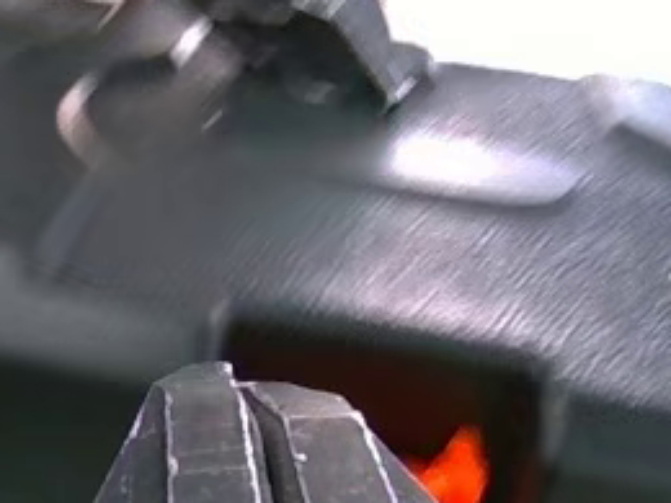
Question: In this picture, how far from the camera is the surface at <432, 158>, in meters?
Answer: Approximately 0.169 meters.

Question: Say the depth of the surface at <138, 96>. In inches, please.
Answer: Approximately 6.2 inches.

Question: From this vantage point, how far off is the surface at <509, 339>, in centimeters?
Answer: Approximately 12.5 centimeters.

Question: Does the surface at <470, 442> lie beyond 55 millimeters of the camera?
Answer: Yep.

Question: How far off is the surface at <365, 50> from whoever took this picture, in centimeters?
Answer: Approximately 18.9 centimeters.

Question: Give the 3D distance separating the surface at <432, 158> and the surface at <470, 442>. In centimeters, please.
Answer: Approximately 5.8 centimeters.

